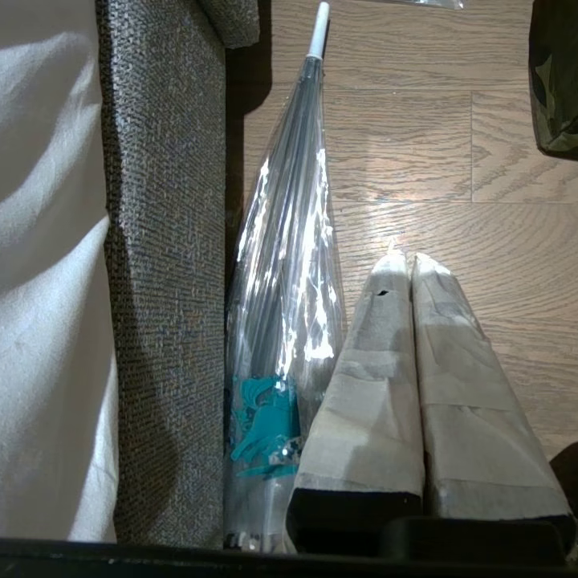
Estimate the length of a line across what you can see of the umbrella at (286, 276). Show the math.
Real span: about 11.0 cm
Opposite edges: (234, 275), (338, 277)
Span in pixels = sqrt((338 - 234)^2 + (277 - 275)^2) = 104 px
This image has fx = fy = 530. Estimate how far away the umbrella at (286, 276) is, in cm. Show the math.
Depth = focal length * real span / span in pixels = 530 * 11.0 / 104 = 56.1 cm
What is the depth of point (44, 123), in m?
0.224
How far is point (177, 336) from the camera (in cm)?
36.2
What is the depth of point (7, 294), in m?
0.202
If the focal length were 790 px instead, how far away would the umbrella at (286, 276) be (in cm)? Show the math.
Depth = focal length * real span / span in pixels = 790 * 11.0 / 104 = 83.6 cm
